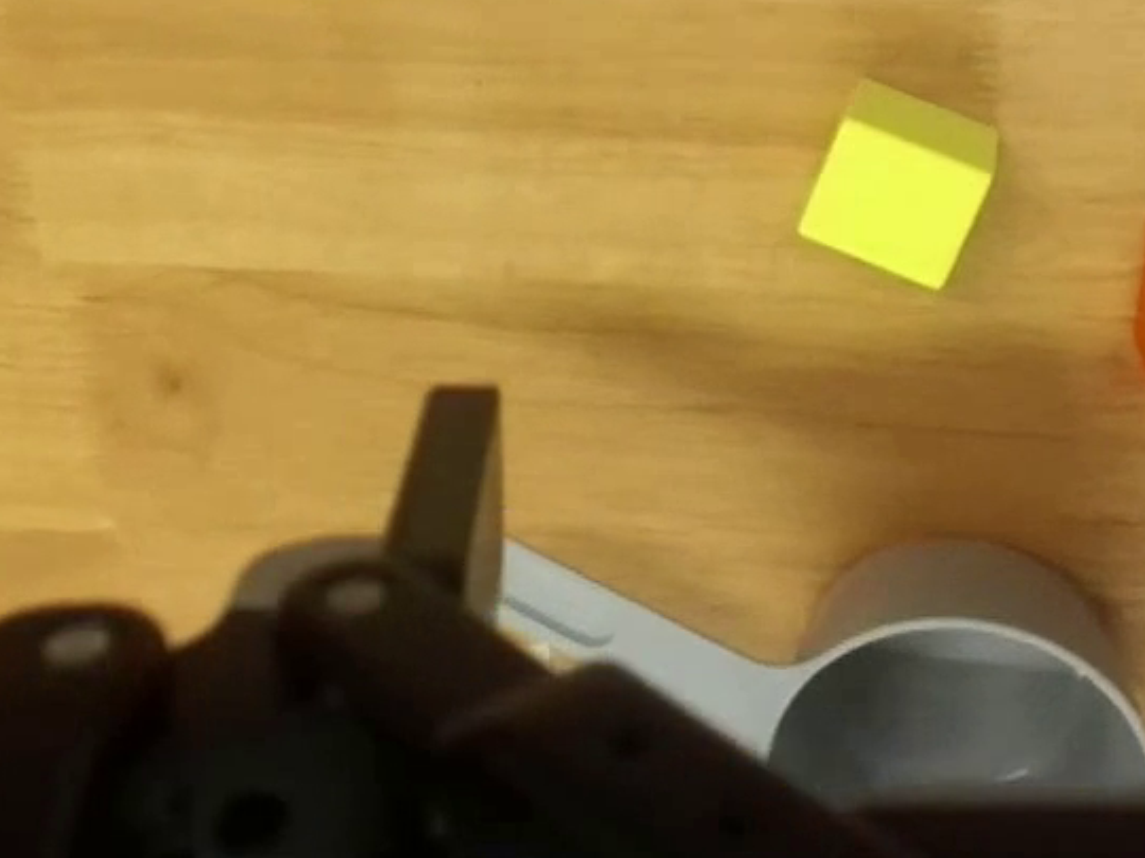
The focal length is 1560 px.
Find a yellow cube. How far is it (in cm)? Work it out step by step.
Location: (904, 181)
Edge pixels: (869, 264), (934, 105)
Size in the image = sqrt((934 - 869)^2 + (264 - 105)^2) = 172 px
Actual size ≈ 3.9 cm
Distance from the camera = focal length * actual size / size in the image = 1560 * 3.9 / 172 = 35.4 cm
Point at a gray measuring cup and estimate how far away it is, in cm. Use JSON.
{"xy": [942, 695], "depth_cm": 38.6}
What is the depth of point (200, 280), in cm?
40.1
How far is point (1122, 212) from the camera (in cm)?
35.2
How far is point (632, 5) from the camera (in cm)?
36.2
